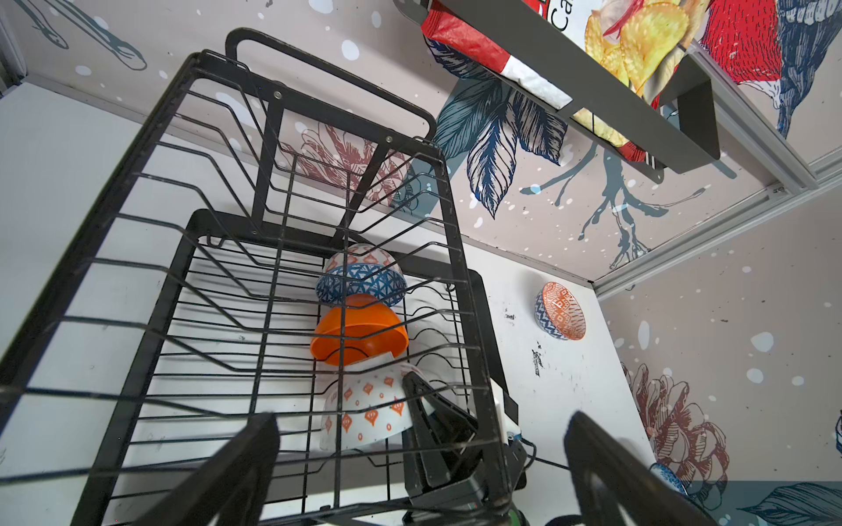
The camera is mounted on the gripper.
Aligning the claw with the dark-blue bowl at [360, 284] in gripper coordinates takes 0.068 metres left and 0.100 metres down.
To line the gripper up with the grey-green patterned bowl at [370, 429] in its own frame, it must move 0.137 metres down.
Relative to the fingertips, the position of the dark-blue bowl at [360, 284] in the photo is higher.
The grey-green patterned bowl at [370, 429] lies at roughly 0.240 metres from the camera.
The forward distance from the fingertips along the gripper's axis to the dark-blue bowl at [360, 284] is 0.245 metres.
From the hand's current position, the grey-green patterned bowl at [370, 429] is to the left.
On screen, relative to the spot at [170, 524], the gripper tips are higher.
